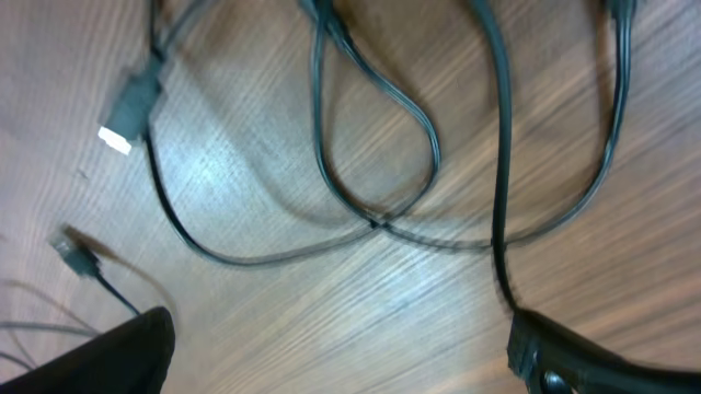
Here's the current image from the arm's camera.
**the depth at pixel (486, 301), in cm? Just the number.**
17.9

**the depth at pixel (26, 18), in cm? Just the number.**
14.0

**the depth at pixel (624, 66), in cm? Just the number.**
11.1

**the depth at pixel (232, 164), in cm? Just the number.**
16.1

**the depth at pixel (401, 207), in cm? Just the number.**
15.6

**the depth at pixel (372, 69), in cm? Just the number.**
12.6

